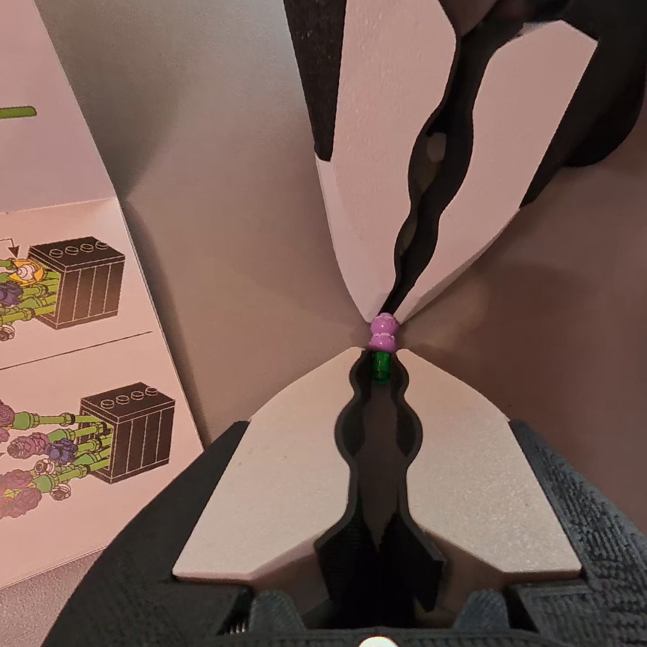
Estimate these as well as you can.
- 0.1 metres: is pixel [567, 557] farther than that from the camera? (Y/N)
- N
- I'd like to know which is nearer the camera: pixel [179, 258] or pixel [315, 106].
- pixel [315, 106]
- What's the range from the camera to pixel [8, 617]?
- approximately 0.109 metres
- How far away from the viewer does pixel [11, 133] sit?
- approximately 0.132 metres
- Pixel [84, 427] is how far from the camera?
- approximately 0.124 metres
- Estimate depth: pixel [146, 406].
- approximately 0.128 metres
